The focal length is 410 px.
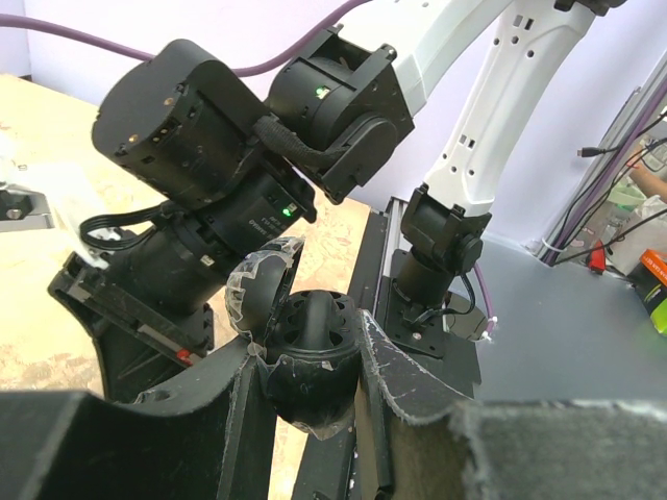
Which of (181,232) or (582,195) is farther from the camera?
(582,195)

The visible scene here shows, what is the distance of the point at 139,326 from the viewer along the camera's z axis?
0.783 feet

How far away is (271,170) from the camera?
22.6cm

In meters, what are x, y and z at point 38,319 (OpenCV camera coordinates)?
(-0.255, 0.056, 0.339)

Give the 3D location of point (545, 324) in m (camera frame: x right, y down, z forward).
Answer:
(0.287, 0.099, 0.563)

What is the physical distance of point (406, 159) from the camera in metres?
0.73

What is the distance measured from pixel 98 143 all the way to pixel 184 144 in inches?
1.53

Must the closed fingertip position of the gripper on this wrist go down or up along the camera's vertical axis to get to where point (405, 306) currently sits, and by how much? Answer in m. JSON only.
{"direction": "down", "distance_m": 0.040}

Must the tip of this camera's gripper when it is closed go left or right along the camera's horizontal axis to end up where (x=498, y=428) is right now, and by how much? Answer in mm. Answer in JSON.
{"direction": "right", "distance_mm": 21}

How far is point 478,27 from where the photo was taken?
26.3 centimetres

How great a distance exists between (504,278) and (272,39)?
539mm

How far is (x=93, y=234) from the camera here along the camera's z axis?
0.23 m

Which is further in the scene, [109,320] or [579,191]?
[579,191]

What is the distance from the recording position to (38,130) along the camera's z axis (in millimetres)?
590

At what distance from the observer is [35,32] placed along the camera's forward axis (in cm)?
73.3

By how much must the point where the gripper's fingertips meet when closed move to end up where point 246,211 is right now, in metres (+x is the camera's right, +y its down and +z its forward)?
(-0.045, -0.048, 0.081)

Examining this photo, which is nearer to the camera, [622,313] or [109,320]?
[109,320]

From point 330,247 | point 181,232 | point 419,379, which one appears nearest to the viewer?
point 419,379

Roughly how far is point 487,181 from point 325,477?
0.30 meters

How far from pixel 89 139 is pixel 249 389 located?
679mm

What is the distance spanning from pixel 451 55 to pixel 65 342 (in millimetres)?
364

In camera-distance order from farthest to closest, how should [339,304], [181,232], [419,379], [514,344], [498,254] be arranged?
[498,254] → [514,344] → [181,232] → [339,304] → [419,379]

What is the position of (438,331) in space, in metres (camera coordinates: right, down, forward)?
(0.113, 0.091, 0.470)

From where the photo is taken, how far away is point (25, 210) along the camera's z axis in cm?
20.7

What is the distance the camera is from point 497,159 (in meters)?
0.39

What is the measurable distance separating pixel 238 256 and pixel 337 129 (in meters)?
0.10

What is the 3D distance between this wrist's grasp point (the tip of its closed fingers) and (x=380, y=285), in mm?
382
